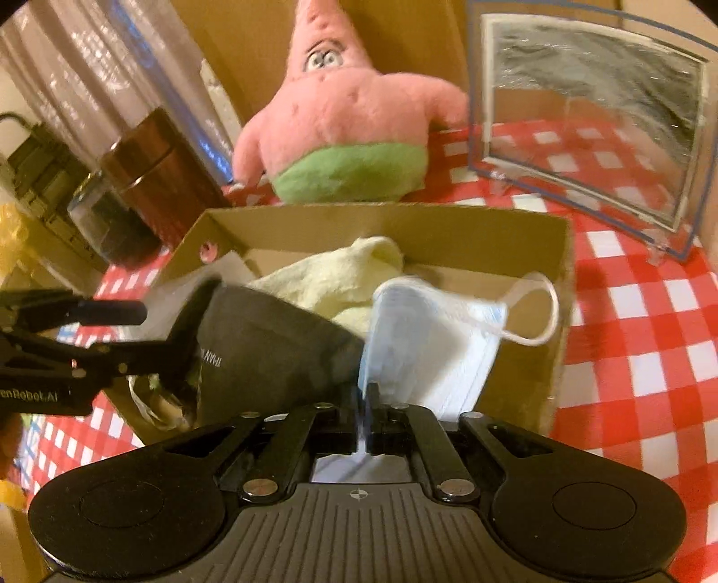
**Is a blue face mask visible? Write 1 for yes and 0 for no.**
1

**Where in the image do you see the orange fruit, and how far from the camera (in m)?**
I can't spot any orange fruit.

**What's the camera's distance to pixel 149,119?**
0.278 metres.

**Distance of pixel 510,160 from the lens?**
0.257 metres.

